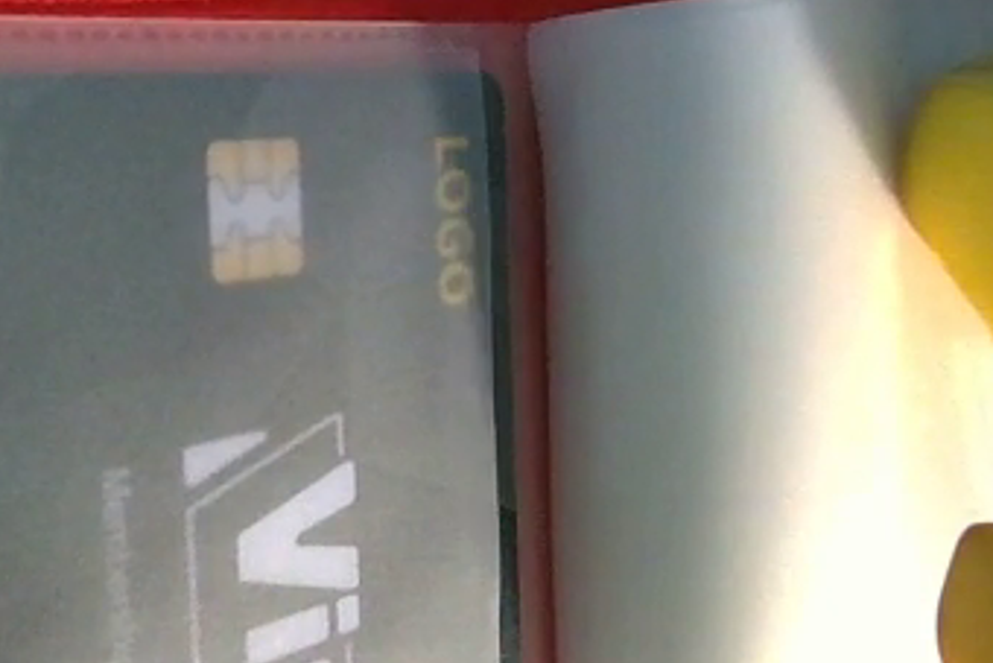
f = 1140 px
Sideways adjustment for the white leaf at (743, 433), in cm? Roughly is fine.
3 to the right

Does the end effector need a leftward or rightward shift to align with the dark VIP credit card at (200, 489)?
left

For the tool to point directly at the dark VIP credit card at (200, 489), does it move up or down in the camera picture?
up

